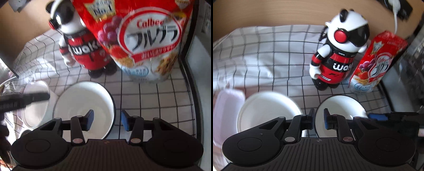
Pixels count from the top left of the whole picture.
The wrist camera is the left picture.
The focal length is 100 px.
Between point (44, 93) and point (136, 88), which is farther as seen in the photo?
point (136, 88)

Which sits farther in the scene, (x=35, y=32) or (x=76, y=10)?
(x=35, y=32)

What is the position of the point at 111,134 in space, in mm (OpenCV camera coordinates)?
(10, 107, 210)

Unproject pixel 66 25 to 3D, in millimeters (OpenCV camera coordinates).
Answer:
(-69, -108, 130)

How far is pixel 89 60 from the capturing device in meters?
0.207

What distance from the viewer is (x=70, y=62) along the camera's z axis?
0.755ft

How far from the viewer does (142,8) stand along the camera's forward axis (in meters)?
0.107

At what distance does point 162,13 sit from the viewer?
0.110m

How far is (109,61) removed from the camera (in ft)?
0.783

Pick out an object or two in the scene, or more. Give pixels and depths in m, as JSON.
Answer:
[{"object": "red cereal bag", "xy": [142, 39], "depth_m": 0.145}, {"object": "plain white bowl", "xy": [35, 110], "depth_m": 0.270}]

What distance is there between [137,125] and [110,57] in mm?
186

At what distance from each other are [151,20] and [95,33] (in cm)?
10.1

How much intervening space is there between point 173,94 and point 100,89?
18.2 cm

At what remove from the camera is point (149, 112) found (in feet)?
0.688

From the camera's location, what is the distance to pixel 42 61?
0.314m

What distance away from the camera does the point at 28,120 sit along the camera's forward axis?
216mm

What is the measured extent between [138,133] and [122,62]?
0.149 metres
